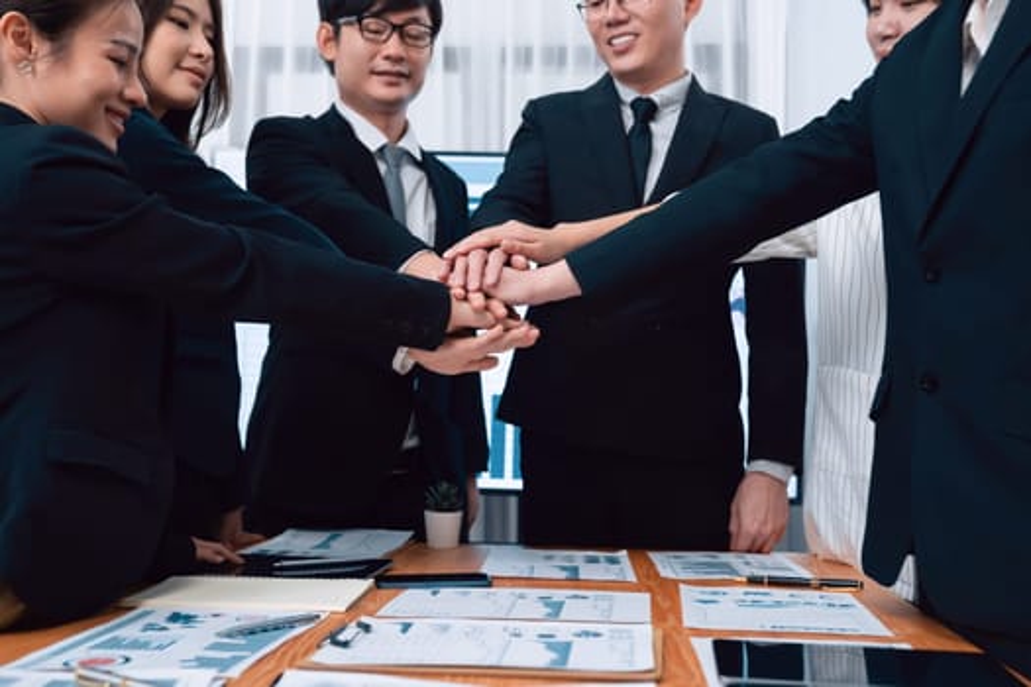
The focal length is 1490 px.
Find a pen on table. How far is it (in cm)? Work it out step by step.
Pixel: (802, 581)
Edges: (739, 580), (861, 583)
Span in the image = sqrt((861 - 739)**2 + (583 - 580)**2) = 122 px
True span ~ 13.9 cm
Depth = focal length * true span / span in the image = 1490 * 13.9 / 122 = 169.8 cm
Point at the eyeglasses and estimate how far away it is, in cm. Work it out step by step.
Pixel: (389, 28)
Edges: (336, 22), (433, 38)
Span in the image = sqrt((433 - 336)**2 + (38 - 22)**2) = 98 px
True span ~ 14.9 cm
Depth = focal length * true span / span in the image = 1490 * 14.9 / 98 = 226.5 cm
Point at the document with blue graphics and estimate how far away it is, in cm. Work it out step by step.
Pixel: (491, 648)
Edges: (319, 648), (656, 648)
Span in the image = 656 - 319 = 337 px
True span ~ 31.9 cm
Depth = focal length * true span / span in the image = 1490 * 31.9 / 337 = 141.0 cm
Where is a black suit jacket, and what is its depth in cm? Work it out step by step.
Pixel: (197, 330)
Edges: (181, 142), (189, 562)
Span in the image = sqrt((189 - 181)**2 + (562 - 142)**2) = 420 px
True span ~ 55.5 cm
Depth = focal length * true span / span in the image = 1490 * 55.5 / 420 = 196.9 cm
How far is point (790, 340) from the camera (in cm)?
215.0
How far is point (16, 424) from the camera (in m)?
1.496
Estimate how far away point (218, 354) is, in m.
2.009
